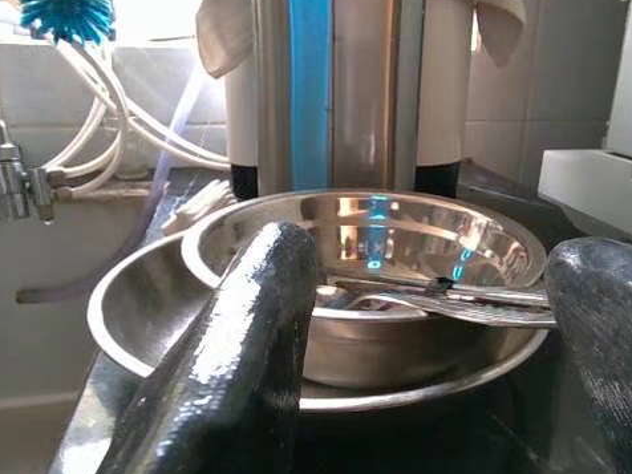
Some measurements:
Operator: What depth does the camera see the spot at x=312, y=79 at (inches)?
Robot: 12.9
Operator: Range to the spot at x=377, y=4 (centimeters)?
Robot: 31.2
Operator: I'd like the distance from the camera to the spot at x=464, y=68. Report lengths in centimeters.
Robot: 45.5
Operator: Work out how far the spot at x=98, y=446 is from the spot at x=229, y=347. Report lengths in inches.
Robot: 5.9
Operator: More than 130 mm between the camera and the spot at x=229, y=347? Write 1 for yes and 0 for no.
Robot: 0
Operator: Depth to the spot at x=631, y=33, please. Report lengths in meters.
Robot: 0.437
